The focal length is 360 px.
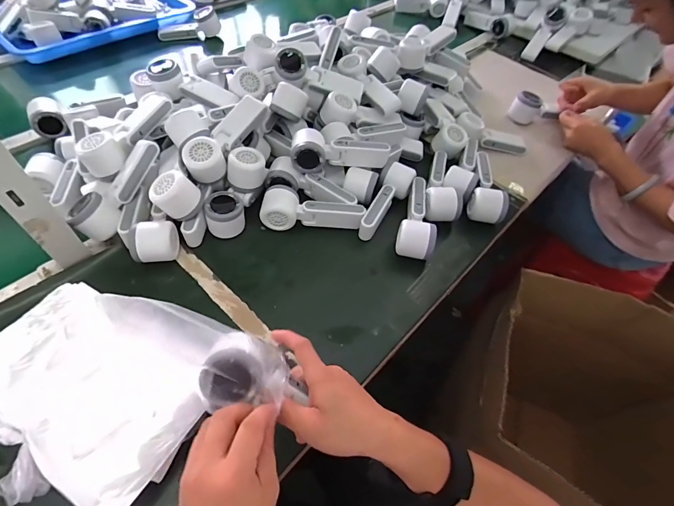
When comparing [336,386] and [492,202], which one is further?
[492,202]

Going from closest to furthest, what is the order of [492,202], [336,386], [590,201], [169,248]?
[336,386] < [169,248] < [492,202] < [590,201]

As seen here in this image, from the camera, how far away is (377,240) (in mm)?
608

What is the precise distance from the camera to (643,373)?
87.2cm

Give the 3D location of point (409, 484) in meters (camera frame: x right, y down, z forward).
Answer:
(0.071, 0.227, 0.353)

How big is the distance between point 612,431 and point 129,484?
1112mm

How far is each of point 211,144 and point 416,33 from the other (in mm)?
598

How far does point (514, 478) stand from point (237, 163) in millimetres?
541

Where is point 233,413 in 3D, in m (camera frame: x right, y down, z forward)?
(-0.087, 0.136, 0.305)

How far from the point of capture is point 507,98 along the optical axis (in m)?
1.008

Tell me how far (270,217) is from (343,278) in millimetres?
152

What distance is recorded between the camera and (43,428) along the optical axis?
352 mm

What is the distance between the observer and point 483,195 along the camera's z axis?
24.22 inches

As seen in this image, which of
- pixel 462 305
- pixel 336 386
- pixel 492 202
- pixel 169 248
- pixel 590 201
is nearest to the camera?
pixel 336 386

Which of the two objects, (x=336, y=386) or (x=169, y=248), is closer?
(x=336, y=386)

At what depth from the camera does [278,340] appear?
384 mm

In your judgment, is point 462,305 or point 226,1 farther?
point 462,305

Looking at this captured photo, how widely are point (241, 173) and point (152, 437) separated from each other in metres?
0.379

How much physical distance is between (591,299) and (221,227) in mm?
794

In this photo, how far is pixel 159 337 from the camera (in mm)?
417

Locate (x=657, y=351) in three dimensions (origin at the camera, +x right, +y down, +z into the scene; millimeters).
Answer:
(715, 219, 805)

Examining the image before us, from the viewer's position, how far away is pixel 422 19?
4.071 feet

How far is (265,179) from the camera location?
0.610 meters
